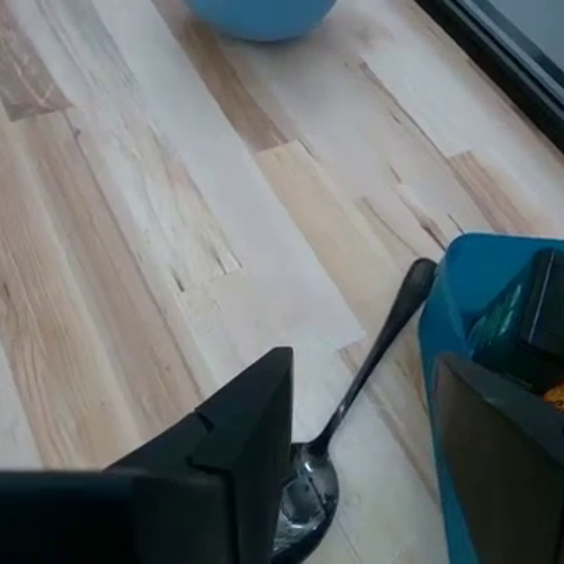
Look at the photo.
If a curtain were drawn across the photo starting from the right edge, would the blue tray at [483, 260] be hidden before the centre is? yes
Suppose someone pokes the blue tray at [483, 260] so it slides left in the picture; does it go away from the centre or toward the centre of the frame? toward the centre
